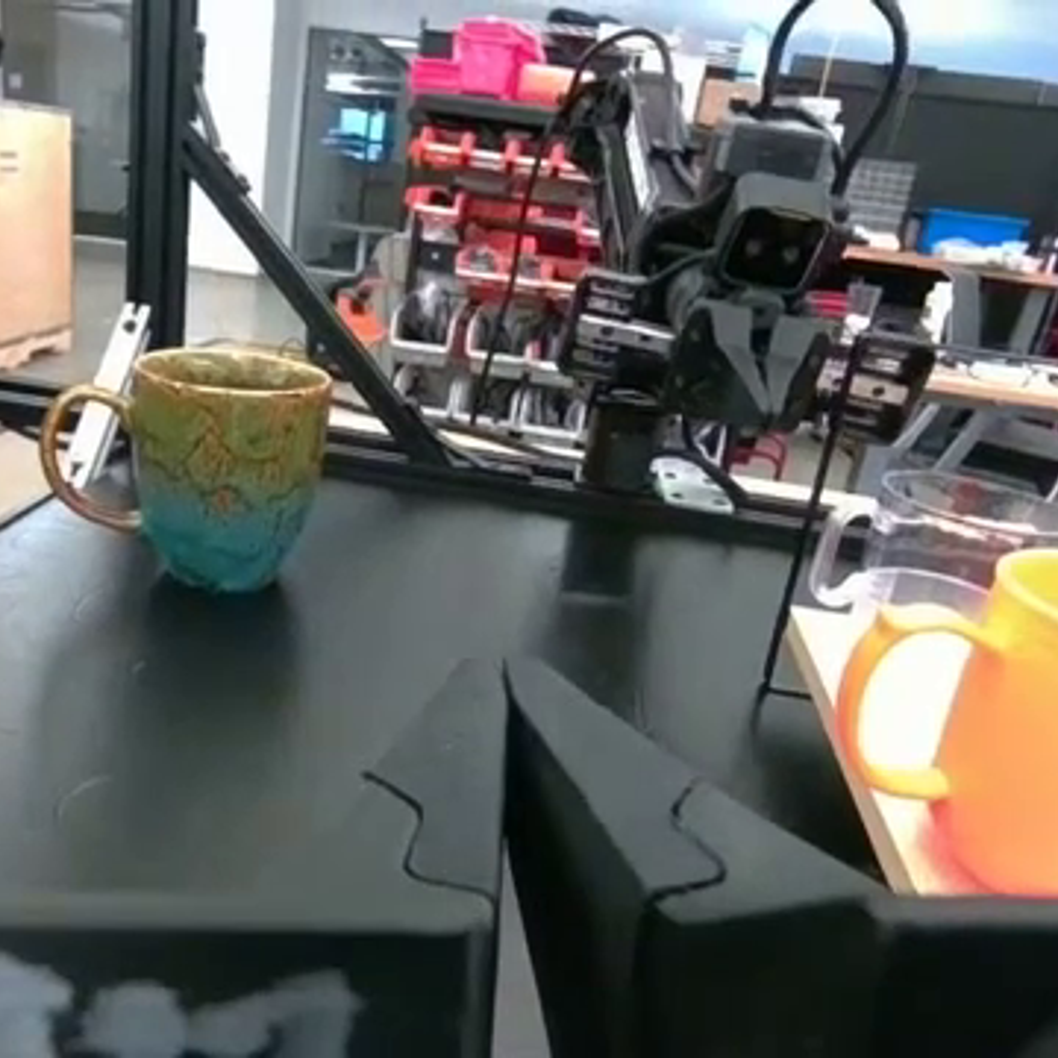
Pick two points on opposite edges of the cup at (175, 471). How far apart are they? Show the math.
Physical size ≈ 11.5 cm
Edges: (156, 551), (206, 352)
Size in the image = sqrt((206 - 156)^2 + (551 - 352)^2) = 205 px
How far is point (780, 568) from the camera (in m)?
0.65
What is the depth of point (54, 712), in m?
0.39
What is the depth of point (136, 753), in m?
0.37
